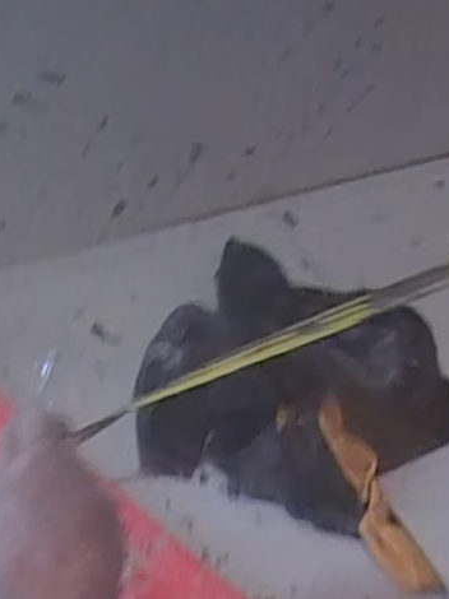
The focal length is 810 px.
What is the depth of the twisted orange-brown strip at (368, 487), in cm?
60.7
